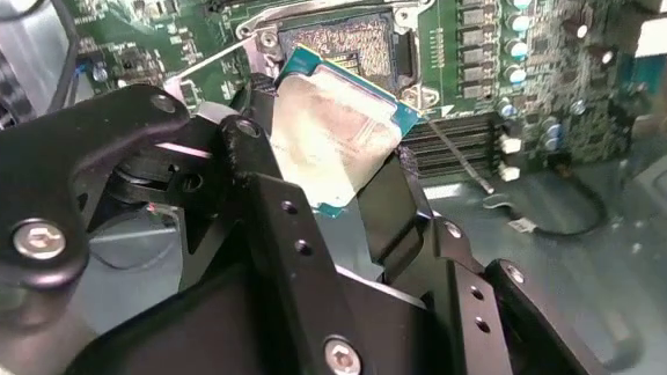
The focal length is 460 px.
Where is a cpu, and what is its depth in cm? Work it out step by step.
Location: (332, 134)
Edge pixels: (274, 95), (379, 168)
Span in the image = √((379 − 274)² + (168 − 95)²) = 128 px
Actual span ≈ 4.2 cm
Distance = focal length × actual span / span in the image = 460 × 4.2 / 128 = 15.1 cm
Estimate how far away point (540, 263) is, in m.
0.234
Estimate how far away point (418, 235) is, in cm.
12.0
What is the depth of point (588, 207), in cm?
25.2
